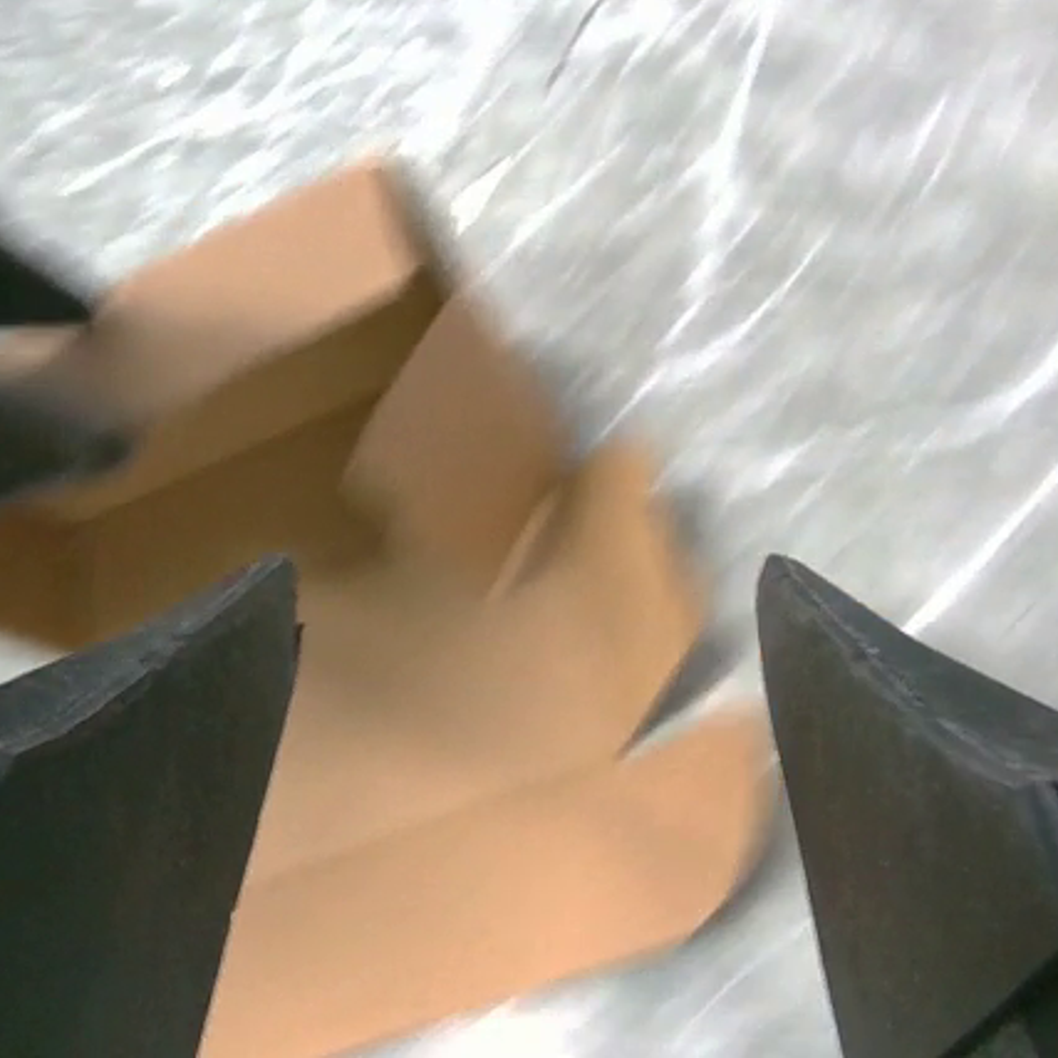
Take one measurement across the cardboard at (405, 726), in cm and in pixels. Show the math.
Actual size ≈ 21.4 cm
Opposite edges: (107, 308), (579, 970)
Size in pixels = √((579 - 107)² + (970 - 308)²) = 813 px
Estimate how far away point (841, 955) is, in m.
0.11
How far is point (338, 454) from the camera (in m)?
0.33
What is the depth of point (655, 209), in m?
0.33
